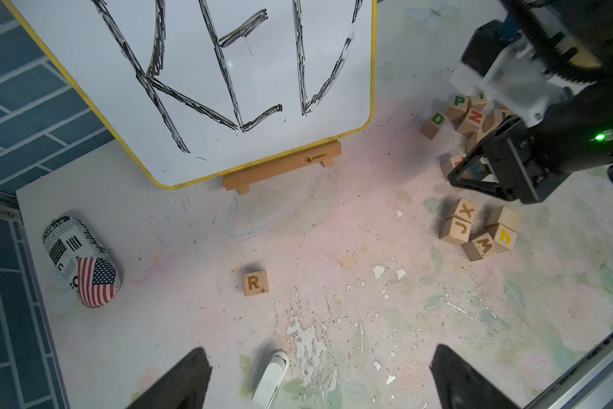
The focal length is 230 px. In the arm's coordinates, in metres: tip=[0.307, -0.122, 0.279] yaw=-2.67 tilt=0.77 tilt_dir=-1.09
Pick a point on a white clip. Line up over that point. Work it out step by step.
White clip: at (271, 379)
Going straight down, the gripper lands at: (321, 308)
Error right in the image ≈ -0.064 m
Error up in the image ≈ -0.077 m
Image right, in the arm's axes = (cos(yaw), sin(yaw)) = (cos(-2.67), sin(-2.67)) = (-0.891, -0.454)
Image up, in the arm's axes = (-sin(yaw), cos(yaw)) = (0.454, -0.891)
Move = error right × image right + error up × image up = -0.064 × (-0.891, -0.454) + (-0.077) × (0.454, -0.891) = (0.022, 0.098) m
Goal = tip + move = (0.307, -0.122) + (0.022, 0.098) = (0.329, -0.024) m
Distance to move = √(0.022² + 0.098²) = 0.100 m
Already lined up (within 0.02 m)? 0.100 ≥ 0.02, so no
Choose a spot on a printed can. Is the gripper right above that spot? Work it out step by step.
Printed can: at (81, 262)
Going straight down, the gripper lands at: (321, 308)
Error right in the image ≈ -0.360 m
Error up in the image ≈ 0.065 m
Image right, in the arm's axes = (cos(yaw), sin(yaw)) = (cos(-2.67), sin(-2.67)) = (-0.891, -0.454)
Image up, in the arm's axes = (-sin(yaw), cos(yaw)) = (0.454, -0.891)
Move = error right × image right + error up × image up = -0.360 × (-0.891, -0.454) + 0.065 × (0.454, -0.891) = (0.350, 0.106) m
Goal = tip + move = (0.307, -0.122) + (0.350, 0.106) = (0.657, -0.016) m
Distance to move = √(0.350² + 0.106²) = 0.366 m
Lined up (within 0.02 m)? 0.366 ≥ 0.02, so no
